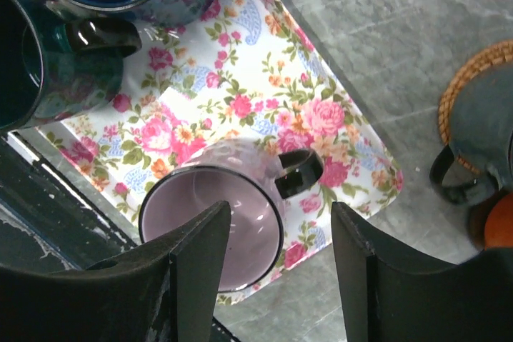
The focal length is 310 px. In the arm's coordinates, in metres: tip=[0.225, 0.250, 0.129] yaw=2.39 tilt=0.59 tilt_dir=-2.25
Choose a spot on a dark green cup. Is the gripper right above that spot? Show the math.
Dark green cup: pixel (53, 58)
Where the gripper would land: (286, 181)
Gap right in the picture ≈ -0.127 m
Gap up in the picture ≈ 0.072 m
Picture right, in the arm's axes = (cos(yaw), sin(yaw)) = (cos(2.39), sin(2.39)) = (-0.731, 0.683)
Picture up, in the arm's axes = (-sin(yaw), cos(yaw)) = (-0.683, -0.731)
Move = gap right * picture right + gap up * picture up = -0.127 * (-0.731, 0.683) + 0.072 * (-0.683, -0.731) = (0.044, -0.139) m
Goal = tip + move = (0.225, 0.250) + (0.044, -0.139) = (0.269, 0.111) m
Length of the move = sqrt(0.044^2 + (-0.139)^2) = 0.146 m
Lined up (within 0.02 m)? 0.146 >= 0.02, so no
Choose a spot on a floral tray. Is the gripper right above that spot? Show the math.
Floral tray: pixel (230, 77)
Where the gripper would land: (286, 181)
Gap right in the picture ≈ -0.049 m
Gap up in the picture ≈ 0.061 m
Picture right, in the arm's axes = (cos(yaw), sin(yaw)) = (cos(2.39), sin(2.39)) = (-0.731, 0.683)
Picture up, in the arm's axes = (-sin(yaw), cos(yaw)) = (-0.683, -0.731)
Move = gap right * picture right + gap up * picture up = -0.049 * (-0.731, 0.683) + 0.061 * (-0.683, -0.731) = (-0.006, -0.078) m
Goal = tip + move = (0.225, 0.250) + (-0.006, -0.078) = (0.219, 0.172) m
Length of the move = sqrt((-0.006)^2 + (-0.078)^2) = 0.078 m
Lined up (within 0.02 m)? 0.078 >= 0.02, so no
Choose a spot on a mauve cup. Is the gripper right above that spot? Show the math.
Mauve cup: pixel (198, 185)
Where the gripper would land: (286, 181)
Gap right in the picture ≈ -0.074 m
Gap up in the picture ≈ -0.022 m
Picture right, in the arm's axes = (cos(yaw), sin(yaw)) = (cos(2.39), sin(2.39)) = (-0.731, 0.683)
Picture up, in the arm's axes = (-sin(yaw), cos(yaw)) = (-0.683, -0.731)
Move = gap right * picture right + gap up * picture up = -0.074 * (-0.731, 0.683) + (-0.022) * (-0.683, -0.731) = (0.069, -0.034) m
Goal = tip + move = (0.225, 0.250) + (0.069, -0.034) = (0.294, 0.216) m
Length of the move = sqrt(0.069^2 + (-0.034)^2) = 0.077 m
Lined up (within 0.02 m)? 0.077 >= 0.02, so no
